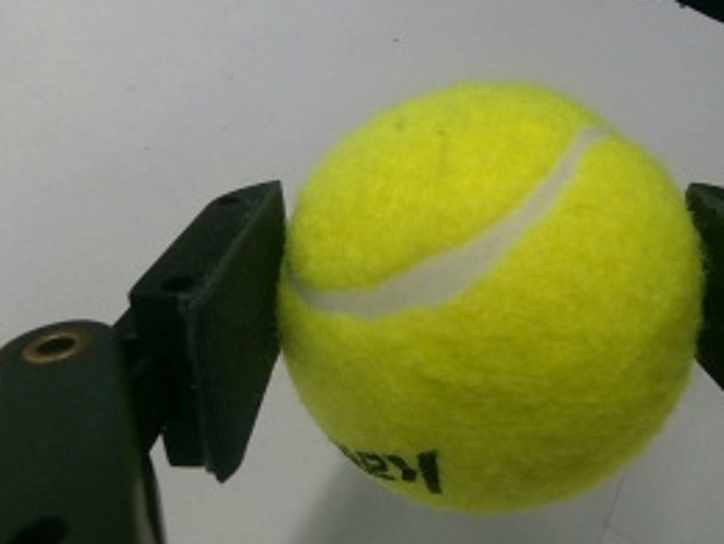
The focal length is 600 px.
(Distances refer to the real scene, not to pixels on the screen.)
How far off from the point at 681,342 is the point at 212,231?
0.214 feet

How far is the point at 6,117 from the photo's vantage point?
225 mm

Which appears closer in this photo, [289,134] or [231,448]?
[231,448]

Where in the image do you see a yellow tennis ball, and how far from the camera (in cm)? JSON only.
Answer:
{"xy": [492, 301], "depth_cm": 6.2}

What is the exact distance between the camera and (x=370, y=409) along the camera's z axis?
7.0 cm

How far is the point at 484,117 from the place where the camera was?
0.229 ft

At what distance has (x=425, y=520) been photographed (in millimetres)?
158

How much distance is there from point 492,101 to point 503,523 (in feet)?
0.41

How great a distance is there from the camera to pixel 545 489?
7.2 cm

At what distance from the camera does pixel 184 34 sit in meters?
0.25

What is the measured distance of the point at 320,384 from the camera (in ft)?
0.25

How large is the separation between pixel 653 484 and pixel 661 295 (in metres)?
0.12

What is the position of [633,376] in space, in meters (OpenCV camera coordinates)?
(0.032, 0.012, 0.066)

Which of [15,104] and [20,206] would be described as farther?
[15,104]

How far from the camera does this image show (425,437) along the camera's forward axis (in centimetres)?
6.8

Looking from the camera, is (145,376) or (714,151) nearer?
(145,376)

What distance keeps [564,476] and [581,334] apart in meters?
0.02

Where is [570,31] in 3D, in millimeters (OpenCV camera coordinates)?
(96, -111, 267)
